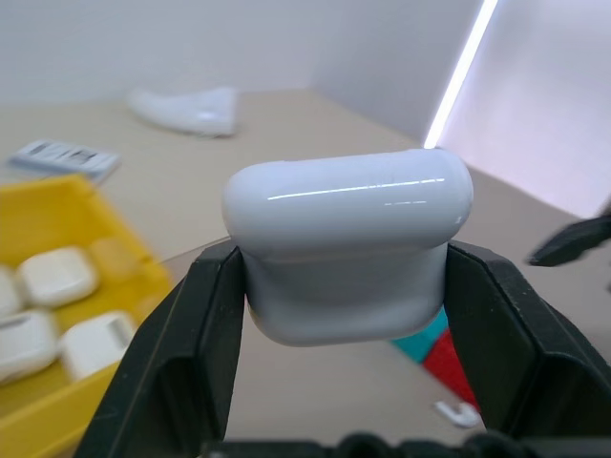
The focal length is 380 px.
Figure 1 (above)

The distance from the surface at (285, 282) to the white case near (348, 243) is 1.9 centimetres.
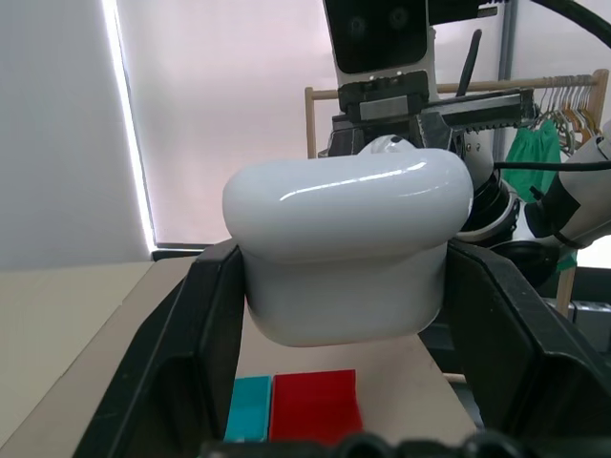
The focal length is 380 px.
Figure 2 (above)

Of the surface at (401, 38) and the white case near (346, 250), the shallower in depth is the white case near (346, 250).
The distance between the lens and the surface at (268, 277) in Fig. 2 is 8.9 centimetres.
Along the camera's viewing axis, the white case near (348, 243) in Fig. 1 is 7.7 centimetres out.
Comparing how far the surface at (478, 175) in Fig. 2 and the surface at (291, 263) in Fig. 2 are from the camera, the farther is the surface at (478, 175) in Fig. 2.
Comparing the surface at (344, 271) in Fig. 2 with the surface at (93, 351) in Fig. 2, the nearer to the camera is the surface at (344, 271) in Fig. 2.
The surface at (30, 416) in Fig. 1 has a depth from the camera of 15.0 centimetres.
